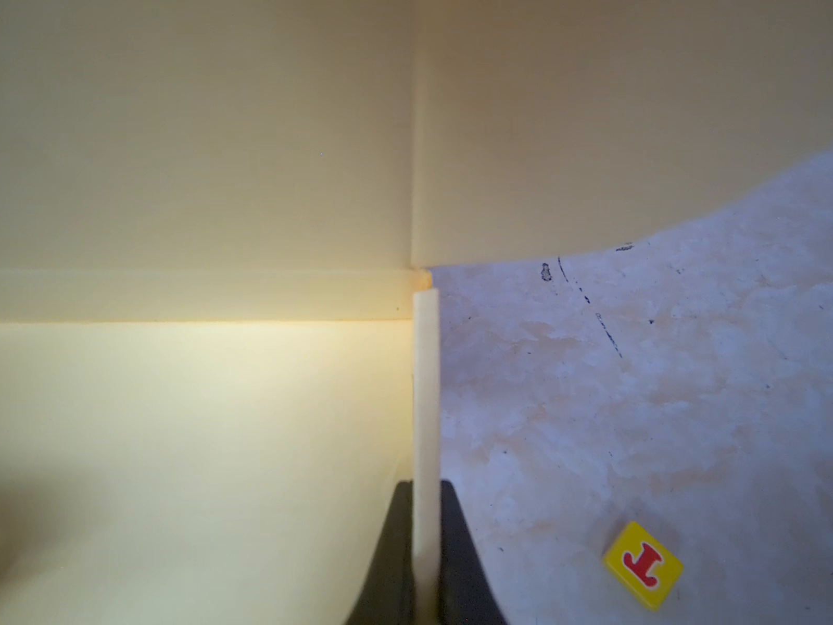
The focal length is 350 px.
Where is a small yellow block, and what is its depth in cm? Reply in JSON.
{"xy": [640, 561], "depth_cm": 19.8}
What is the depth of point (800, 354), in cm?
24.8
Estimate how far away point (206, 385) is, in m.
0.11
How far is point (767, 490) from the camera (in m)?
0.21
